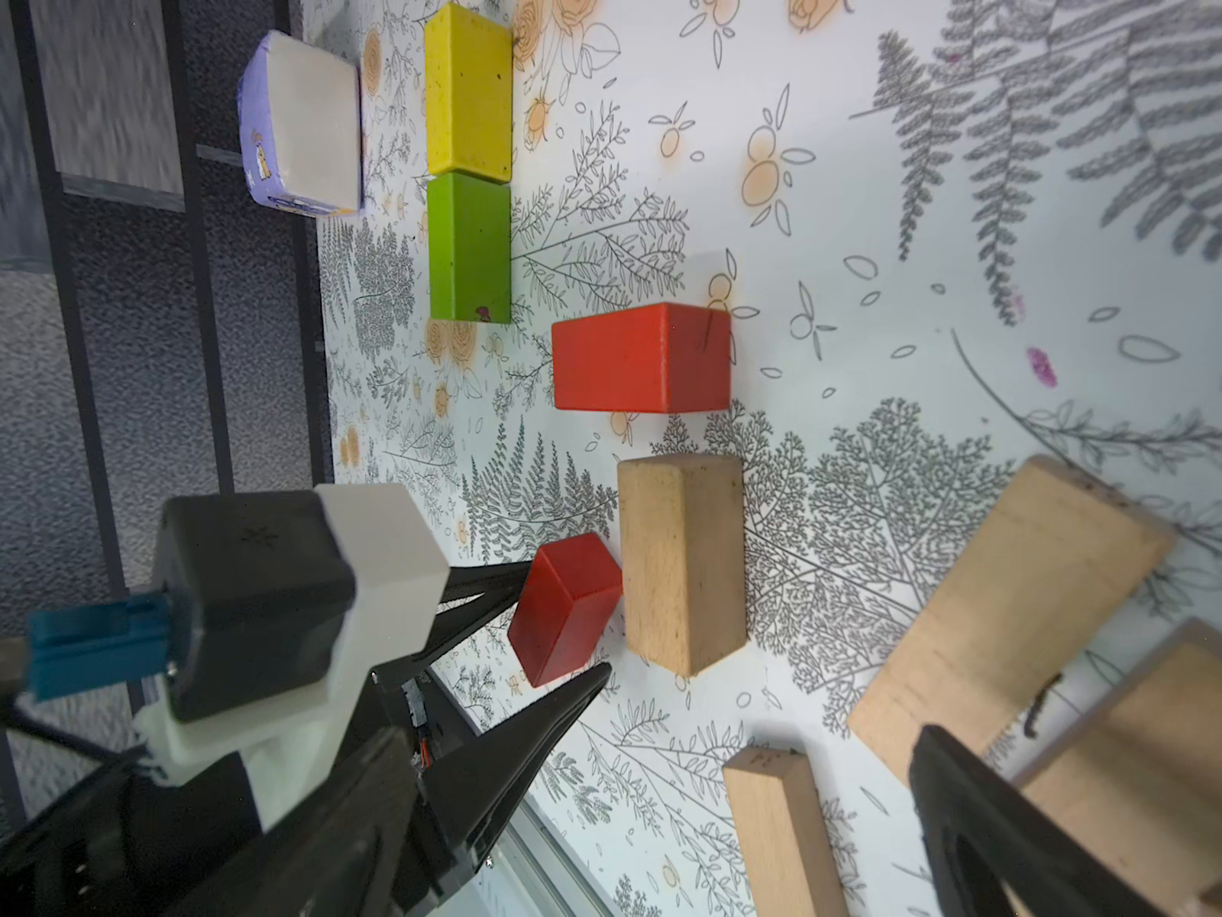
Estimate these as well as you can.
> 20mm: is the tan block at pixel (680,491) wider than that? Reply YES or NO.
YES
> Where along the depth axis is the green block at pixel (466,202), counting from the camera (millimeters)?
237
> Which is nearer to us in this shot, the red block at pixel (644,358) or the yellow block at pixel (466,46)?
red block
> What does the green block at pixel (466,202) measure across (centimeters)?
3.7
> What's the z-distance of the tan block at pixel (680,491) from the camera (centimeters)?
14.6
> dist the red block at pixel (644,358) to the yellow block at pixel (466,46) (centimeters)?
17.7
